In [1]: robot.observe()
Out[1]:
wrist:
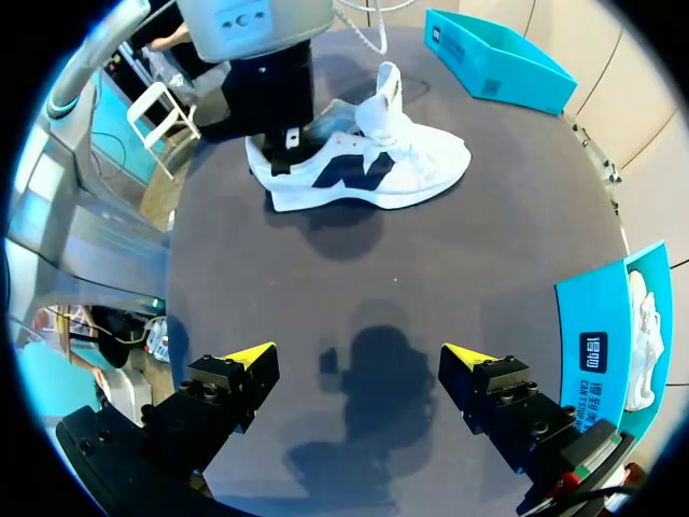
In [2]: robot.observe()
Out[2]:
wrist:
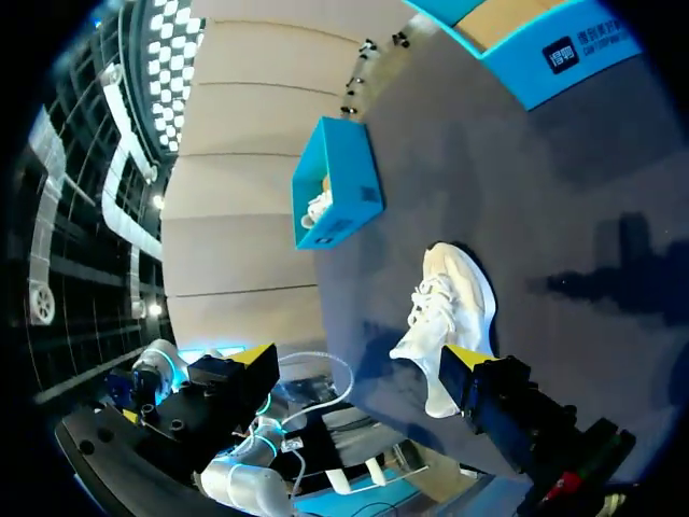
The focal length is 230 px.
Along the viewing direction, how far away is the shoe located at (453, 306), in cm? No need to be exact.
31 cm

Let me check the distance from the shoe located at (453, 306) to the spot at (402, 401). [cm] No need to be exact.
38 cm

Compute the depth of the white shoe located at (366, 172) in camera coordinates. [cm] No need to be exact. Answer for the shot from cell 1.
25 cm

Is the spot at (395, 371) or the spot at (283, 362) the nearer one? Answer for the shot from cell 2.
the spot at (395, 371)

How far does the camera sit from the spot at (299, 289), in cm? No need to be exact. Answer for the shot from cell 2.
207 cm

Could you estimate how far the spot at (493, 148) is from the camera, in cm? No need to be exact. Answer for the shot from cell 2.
28 cm

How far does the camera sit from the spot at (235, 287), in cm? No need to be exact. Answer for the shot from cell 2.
176 cm

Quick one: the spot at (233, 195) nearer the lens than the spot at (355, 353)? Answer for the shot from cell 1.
no

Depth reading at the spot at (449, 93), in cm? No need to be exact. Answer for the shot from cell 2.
33 cm

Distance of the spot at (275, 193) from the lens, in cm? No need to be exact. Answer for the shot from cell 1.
28 cm

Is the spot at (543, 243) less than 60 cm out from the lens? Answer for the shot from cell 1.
yes

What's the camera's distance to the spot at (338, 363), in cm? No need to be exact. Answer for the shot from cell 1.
26 cm

